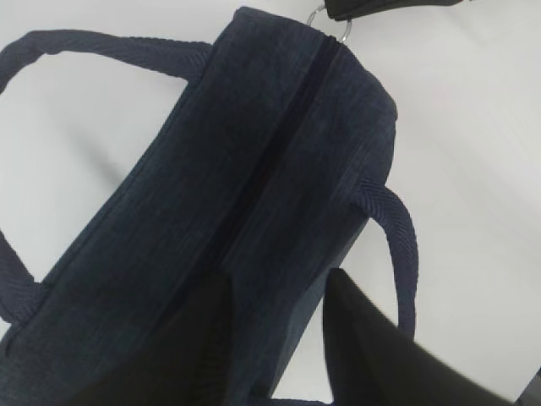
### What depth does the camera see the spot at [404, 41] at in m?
0.381

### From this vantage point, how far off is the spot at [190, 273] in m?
0.115

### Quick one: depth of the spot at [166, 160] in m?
0.116

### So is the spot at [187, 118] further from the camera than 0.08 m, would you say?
yes

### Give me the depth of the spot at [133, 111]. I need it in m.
0.350

